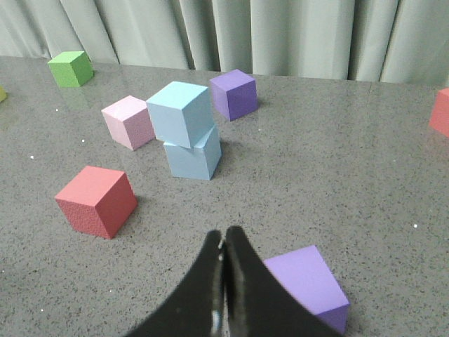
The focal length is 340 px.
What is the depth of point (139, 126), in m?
0.567
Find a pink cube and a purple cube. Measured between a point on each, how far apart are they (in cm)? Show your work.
Pink cube: pixel (127, 117), depth ≈ 54.3 cm
Purple cube: pixel (234, 94), depth ≈ 58.4 cm
Difference across the image ≈ 17.6 cm
Depth difference = 58.4 − 54.3 = 4.1 cm
Total distance = √(difference across the image² + depth difference²) = √(17.6² + 4.1²) = 18.1 cm
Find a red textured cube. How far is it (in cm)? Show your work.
Position in the image: (97, 201)
Opposite edges: (73, 227), (125, 175)
Size in the image = √((125 − 73)² + (227 − 175)²) = 74 px
True size ≈ 9.5 cm
Distance from the camera = focal length × true size ÷ size in the image = 340 × 9.5 ÷ 74 = 43.6 cm
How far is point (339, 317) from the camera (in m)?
0.283
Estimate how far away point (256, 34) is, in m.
0.697
